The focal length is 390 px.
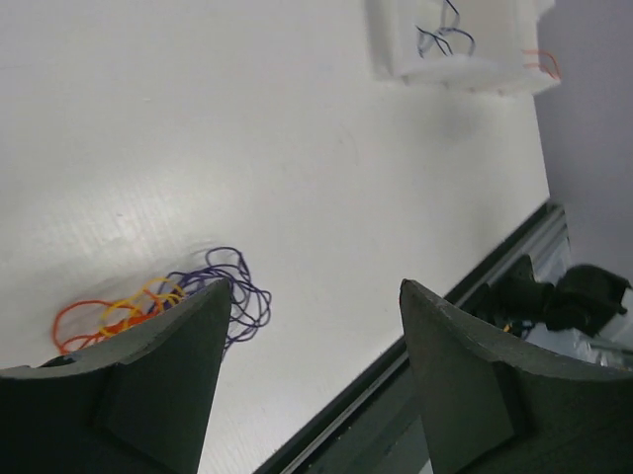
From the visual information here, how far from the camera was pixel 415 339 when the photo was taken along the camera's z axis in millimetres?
129

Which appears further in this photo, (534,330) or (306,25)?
(534,330)

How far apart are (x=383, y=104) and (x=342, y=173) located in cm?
10.6

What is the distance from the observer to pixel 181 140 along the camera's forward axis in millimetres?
287

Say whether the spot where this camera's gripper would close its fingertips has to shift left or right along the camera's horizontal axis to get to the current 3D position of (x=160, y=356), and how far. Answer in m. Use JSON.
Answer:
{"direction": "left", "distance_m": 0.033}

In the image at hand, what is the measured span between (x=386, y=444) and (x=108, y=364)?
1.402ft

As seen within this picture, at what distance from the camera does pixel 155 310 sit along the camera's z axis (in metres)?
0.272

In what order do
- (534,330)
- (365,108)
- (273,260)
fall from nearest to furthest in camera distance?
(273,260) < (365,108) < (534,330)

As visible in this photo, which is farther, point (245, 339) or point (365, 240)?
point (365, 240)

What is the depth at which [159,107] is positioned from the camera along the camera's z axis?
27.6 centimetres

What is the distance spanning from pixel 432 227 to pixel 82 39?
401mm

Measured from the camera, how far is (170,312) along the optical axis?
0.350 feet

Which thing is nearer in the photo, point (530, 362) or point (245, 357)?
point (530, 362)

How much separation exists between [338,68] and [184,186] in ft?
0.674

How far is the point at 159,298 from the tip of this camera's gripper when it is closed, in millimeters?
168

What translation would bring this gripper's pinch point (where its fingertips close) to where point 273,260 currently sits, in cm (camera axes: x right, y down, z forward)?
(-3.8, -0.2, 18.9)

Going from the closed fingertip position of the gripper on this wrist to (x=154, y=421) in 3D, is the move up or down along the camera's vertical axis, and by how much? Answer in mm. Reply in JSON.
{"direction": "down", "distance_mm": 21}

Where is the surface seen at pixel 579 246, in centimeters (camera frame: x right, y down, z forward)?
(54.1, 0.7, 79.8)

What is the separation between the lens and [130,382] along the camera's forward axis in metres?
0.072

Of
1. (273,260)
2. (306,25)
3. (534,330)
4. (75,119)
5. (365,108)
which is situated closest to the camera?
(75,119)

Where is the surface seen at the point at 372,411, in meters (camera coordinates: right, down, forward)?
(0.058, 0.182, 0.417)

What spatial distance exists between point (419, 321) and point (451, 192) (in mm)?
432

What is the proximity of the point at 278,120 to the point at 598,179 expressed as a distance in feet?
2.234

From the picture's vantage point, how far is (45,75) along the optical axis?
0.766 feet

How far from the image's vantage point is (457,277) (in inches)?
20.88

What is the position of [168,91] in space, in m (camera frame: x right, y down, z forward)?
(-0.109, -0.111, 0.280)

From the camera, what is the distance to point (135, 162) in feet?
0.874
